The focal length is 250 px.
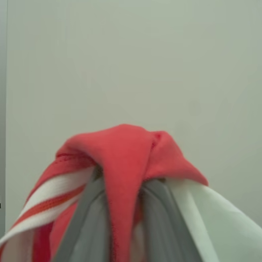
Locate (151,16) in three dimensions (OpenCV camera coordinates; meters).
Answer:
(0.055, -0.310, 0.658)

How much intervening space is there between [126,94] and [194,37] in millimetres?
275

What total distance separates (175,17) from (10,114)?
1.669ft

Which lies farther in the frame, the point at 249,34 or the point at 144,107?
the point at 249,34

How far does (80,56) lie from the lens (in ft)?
1.943

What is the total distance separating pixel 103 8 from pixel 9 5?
218 millimetres

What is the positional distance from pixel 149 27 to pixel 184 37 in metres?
0.115

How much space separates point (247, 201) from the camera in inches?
35.01

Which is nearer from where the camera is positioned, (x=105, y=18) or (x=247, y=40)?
(x=105, y=18)

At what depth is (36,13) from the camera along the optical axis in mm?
539

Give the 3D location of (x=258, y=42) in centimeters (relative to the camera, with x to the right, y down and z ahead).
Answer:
(42.4, -29.6, 82.8)

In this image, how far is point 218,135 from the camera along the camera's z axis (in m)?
0.800

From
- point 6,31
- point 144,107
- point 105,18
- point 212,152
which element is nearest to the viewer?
point 6,31

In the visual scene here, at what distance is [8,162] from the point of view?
553 millimetres

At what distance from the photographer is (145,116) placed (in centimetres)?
68.3

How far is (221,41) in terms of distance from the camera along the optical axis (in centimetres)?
76.4

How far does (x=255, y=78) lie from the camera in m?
0.841

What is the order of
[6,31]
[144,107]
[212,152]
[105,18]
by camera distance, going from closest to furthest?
1. [6,31]
2. [105,18]
3. [144,107]
4. [212,152]

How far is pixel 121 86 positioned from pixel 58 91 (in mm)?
164

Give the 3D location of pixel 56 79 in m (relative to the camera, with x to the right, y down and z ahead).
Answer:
(-0.178, -0.123, 0.575)

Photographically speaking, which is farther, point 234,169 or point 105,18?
point 234,169

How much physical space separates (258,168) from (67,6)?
2.649ft

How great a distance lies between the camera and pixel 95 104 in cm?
62.1
